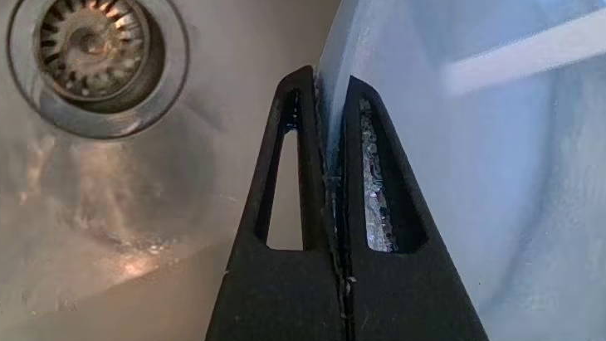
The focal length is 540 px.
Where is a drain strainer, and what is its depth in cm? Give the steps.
Location: (98, 46)
Edge pixels: (8, 50), (187, 50)
Apparent size = 187 - 8 = 179 px
True size ≈ 11.3 cm
Depth = focal length * true size / apparent size = 540 * 11.3 / 179 = 34.1 cm
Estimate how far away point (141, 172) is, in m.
0.362
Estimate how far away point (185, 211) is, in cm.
37.5
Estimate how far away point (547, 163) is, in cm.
21.6
